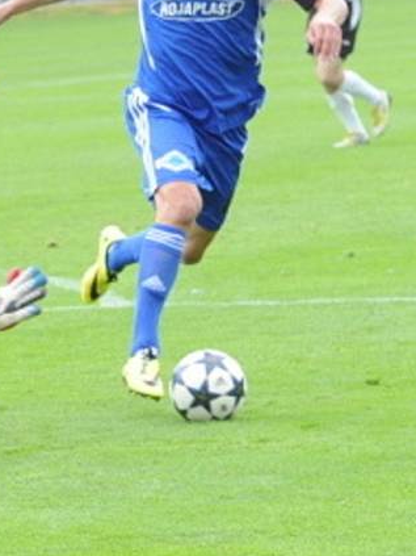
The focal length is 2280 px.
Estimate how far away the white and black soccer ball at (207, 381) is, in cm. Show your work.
Endpoints: (168, 384), (245, 384)
Actual size: about 27.8 cm
Size in pixels = 245 - 168 = 77 px
Depth = focal length * actual size / size in pixels = 2280 * 27.8 / 77 = 823.2 cm
